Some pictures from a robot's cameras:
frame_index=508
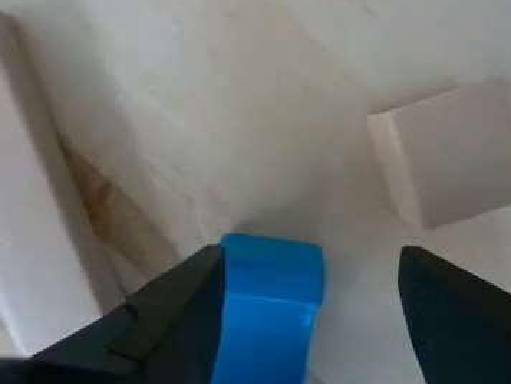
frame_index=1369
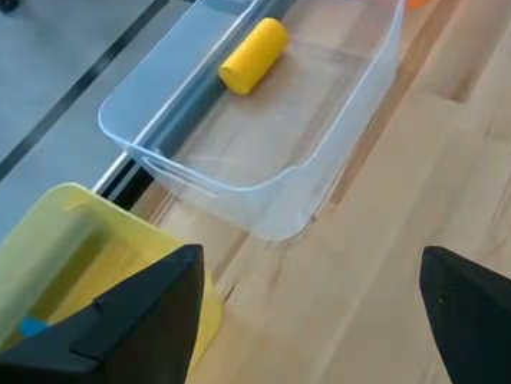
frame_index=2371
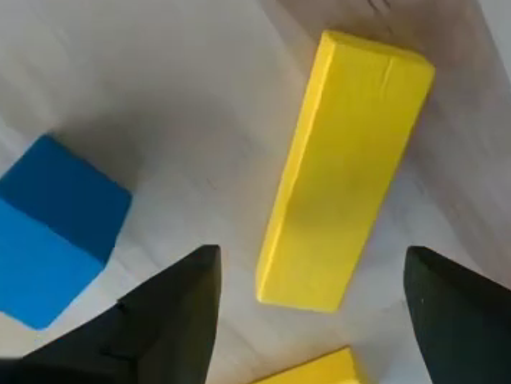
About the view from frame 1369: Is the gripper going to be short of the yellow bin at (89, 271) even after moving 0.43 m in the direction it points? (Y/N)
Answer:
N
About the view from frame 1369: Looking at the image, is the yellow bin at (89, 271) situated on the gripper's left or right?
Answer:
left
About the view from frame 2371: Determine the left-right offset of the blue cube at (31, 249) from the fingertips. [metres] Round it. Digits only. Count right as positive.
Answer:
-0.06
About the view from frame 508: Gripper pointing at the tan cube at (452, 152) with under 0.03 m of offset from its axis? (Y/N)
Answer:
N
